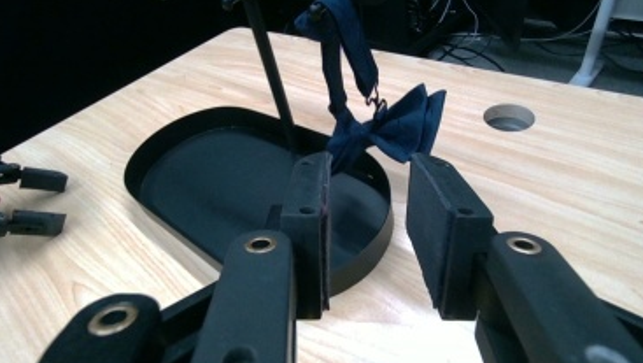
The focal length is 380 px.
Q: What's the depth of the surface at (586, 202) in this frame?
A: 29.1 cm
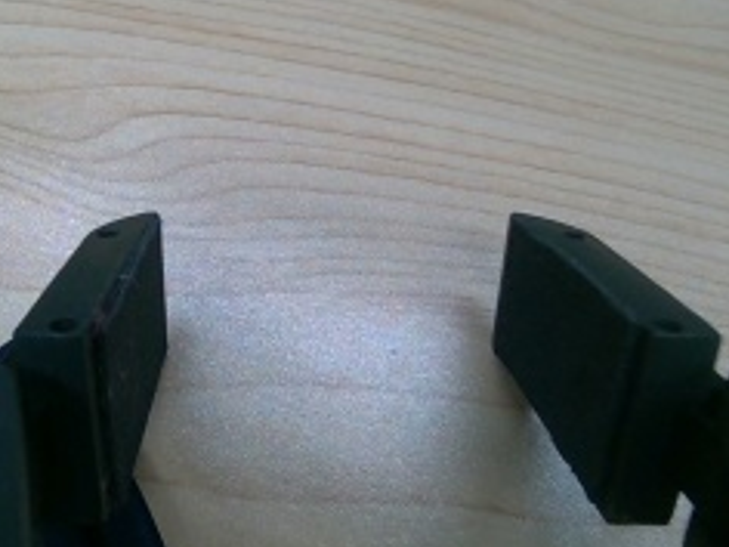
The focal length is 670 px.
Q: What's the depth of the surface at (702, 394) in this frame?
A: 7.2 cm
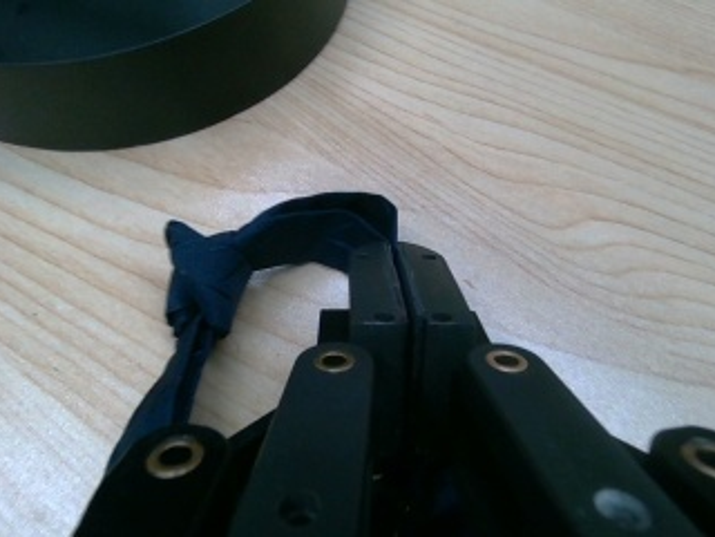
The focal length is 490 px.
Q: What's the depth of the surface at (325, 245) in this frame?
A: 9.9 cm
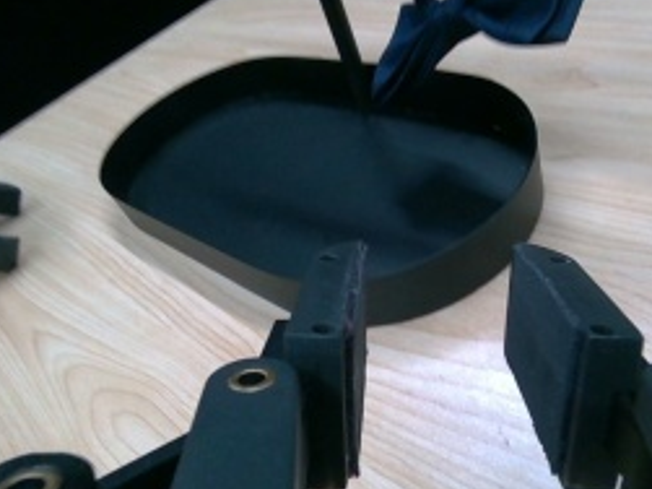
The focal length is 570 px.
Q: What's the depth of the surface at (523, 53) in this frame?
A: 35.6 cm
